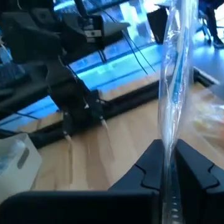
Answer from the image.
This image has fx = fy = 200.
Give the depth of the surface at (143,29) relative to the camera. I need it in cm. 342.4 cm
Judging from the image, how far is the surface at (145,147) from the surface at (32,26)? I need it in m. 0.312 m
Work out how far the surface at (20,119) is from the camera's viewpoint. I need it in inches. 33.1 in
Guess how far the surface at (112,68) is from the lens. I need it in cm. 334.6 cm
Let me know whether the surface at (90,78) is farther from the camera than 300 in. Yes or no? no
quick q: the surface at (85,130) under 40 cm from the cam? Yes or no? no
